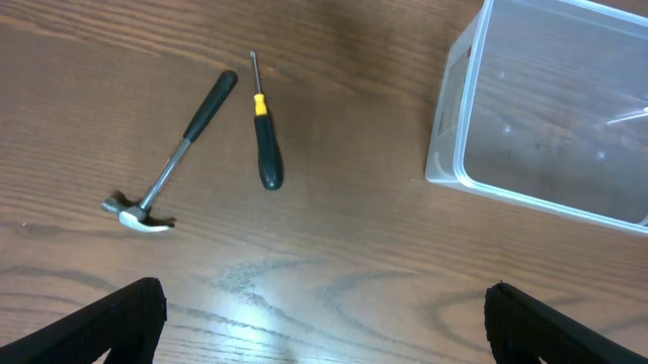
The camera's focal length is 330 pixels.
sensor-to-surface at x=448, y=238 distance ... 36 cm.
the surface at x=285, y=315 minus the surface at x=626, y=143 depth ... -5 cm.
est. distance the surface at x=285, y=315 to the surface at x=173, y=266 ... 12 cm.
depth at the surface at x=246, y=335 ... 33 cm.
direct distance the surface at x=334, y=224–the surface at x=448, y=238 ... 13 cm.
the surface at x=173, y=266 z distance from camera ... 33 cm.
